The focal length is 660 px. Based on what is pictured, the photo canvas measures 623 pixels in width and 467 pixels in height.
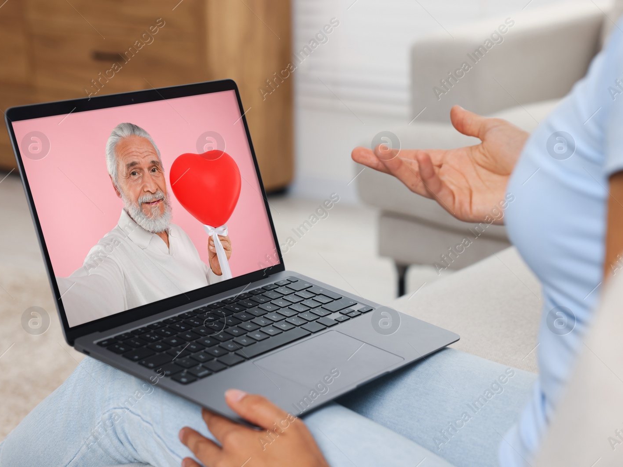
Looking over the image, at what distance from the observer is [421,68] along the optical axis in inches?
64.6

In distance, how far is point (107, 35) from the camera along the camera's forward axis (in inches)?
97.8

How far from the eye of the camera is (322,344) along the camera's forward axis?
65 cm

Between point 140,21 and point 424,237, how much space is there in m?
1.43

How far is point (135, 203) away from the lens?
702 mm

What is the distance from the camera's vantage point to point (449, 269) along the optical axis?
1704mm

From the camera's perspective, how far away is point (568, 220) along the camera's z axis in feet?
1.29

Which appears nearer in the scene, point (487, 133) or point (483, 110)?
point (487, 133)

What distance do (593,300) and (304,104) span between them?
7.51ft

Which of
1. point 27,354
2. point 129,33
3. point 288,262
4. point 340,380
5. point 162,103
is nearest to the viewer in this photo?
point 340,380

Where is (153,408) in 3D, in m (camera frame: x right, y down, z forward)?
(-0.14, 0.15, 0.57)

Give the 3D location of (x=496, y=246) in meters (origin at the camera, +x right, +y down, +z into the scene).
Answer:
(0.42, 0.03, 1.50)

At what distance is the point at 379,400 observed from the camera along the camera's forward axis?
0.64 m

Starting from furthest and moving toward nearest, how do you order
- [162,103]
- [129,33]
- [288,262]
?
[129,33] → [288,262] → [162,103]

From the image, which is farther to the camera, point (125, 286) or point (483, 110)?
point (483, 110)

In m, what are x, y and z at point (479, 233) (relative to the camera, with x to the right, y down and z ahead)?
(0.38, 0.00, 1.49)

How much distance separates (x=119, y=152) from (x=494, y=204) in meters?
0.41

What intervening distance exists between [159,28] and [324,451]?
2.14 metres

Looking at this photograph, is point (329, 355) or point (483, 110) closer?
point (329, 355)

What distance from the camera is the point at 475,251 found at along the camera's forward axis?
1529 millimetres

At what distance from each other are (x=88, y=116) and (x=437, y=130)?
0.96 metres

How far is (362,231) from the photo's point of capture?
2.38 metres

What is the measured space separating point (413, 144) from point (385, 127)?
2.72 feet
